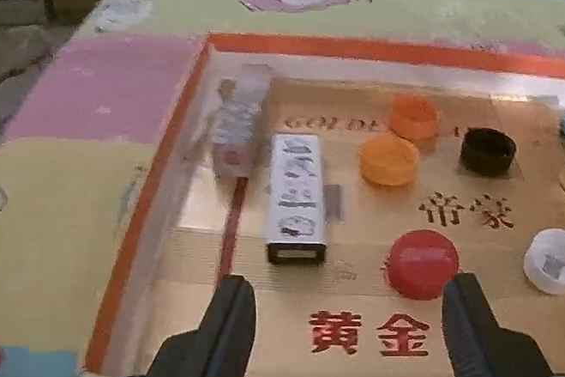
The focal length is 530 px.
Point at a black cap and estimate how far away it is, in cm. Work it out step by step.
Position in the image: (488, 151)
Opposite edges: (460, 146), (514, 159)
Apparent size = sqrt((514 - 460)**2 + (159 - 146)**2) = 56 px
True size ~ 3.1 cm
Depth = focal length * true size / apparent size = 530 * 3.1 / 56 = 29.3 cm
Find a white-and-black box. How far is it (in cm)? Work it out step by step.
Position in the image: (299, 209)
Opposite edges: (268, 198), (325, 199)
Apparent size = sqrt((325 - 268)**2 + (199 - 198)**2) = 57 px
True size ~ 2.5 cm
Depth = focal length * true size / apparent size = 530 * 2.5 / 57 = 23.2 cm
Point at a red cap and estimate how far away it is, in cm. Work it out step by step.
Position in the image: (423, 261)
Opposite edges: (398, 294), (442, 234)
Apparent size = sqrt((442 - 398)**2 + (294 - 234)**2) = 74 px
True size ~ 3.2 cm
Depth = focal length * true size / apparent size = 530 * 3.2 / 74 = 22.9 cm
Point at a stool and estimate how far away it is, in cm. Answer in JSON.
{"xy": [3, 59], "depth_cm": 100.8}
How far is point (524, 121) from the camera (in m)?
0.323
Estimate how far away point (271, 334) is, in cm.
19.7
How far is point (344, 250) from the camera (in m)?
0.230
